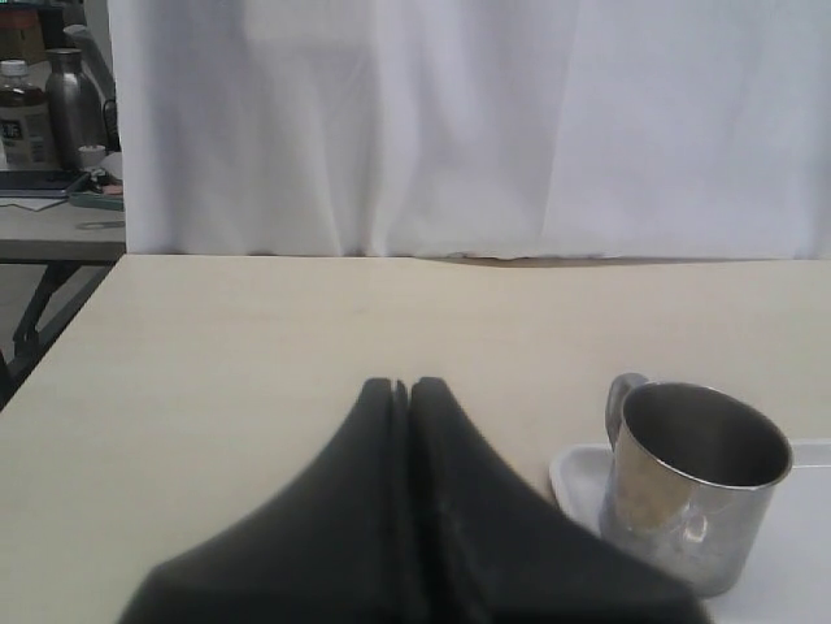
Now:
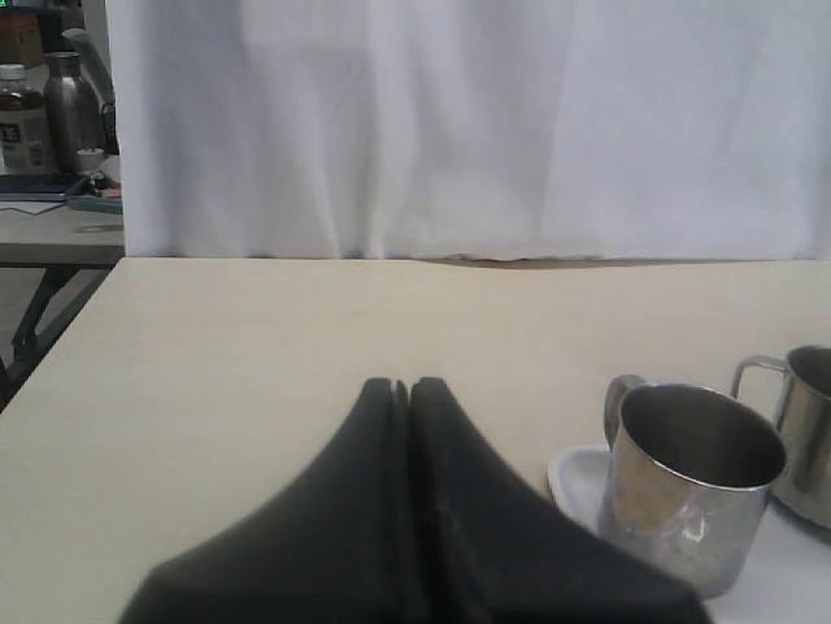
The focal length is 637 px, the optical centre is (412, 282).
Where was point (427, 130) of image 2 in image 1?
[429, 128]
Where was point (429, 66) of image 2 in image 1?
[431, 64]
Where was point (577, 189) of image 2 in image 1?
[579, 187]
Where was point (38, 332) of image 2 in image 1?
[39, 328]
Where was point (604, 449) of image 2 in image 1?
[606, 447]
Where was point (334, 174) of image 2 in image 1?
[336, 172]
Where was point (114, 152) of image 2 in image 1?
[116, 149]
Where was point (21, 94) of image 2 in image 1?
[23, 90]
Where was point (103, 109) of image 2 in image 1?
[104, 106]
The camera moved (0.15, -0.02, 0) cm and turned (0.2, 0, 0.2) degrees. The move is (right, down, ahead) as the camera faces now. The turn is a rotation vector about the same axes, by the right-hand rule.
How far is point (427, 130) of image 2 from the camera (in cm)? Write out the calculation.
Same point in image 1: (429, 128)
Lens distortion: small
Without the rotation = (429, 128) rotated by (-0.2, 0, -0.2) degrees = (428, 130)
Shift in x = 428 - 427 = 1 px, too small to triangulate
Estimated depth ≈ 63.6 cm
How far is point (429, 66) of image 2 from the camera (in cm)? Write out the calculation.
Same point in image 1: (431, 64)
Lens distortion: small
Without the rotation = (431, 64) rotated by (-0.2, 0, -0.2) degrees = (430, 66)
Shift in x = 430 - 429 = 1 px, too small to triangulate
Estimated depth ≈ 60.7 cm
